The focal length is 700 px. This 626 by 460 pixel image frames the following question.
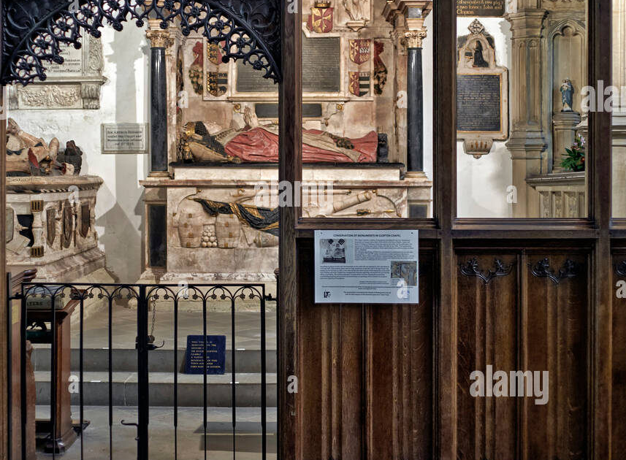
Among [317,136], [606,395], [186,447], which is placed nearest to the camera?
[606,395]

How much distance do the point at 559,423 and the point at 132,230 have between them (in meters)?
7.66

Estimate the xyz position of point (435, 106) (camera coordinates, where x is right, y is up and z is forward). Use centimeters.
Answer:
(66, 67, 382)

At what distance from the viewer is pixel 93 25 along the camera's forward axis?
151 inches

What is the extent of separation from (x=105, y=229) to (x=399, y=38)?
199 inches

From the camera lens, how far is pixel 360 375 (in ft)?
12.8

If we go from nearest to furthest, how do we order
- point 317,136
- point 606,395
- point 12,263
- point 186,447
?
point 606,395 → point 186,447 → point 12,263 → point 317,136

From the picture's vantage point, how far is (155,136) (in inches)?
362

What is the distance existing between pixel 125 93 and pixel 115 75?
0.31 metres

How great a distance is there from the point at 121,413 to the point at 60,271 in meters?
3.11

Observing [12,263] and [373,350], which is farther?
[12,263]

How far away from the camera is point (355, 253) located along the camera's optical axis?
150 inches

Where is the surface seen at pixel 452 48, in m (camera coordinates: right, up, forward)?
(0.74, 0.97, 3.78)

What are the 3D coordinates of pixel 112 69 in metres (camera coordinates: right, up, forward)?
(-2.96, 2.38, 10.31)

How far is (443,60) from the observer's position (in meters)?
3.79

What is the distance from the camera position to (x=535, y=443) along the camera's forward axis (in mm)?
3896

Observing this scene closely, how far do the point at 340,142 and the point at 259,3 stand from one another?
5699 mm

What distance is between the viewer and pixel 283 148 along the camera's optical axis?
3.78 m

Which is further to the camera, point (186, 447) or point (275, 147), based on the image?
point (275, 147)

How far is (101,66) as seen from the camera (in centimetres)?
1024

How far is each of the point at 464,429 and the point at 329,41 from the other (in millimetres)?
7468

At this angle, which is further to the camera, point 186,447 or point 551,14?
point 551,14

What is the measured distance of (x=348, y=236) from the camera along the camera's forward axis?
382 centimetres
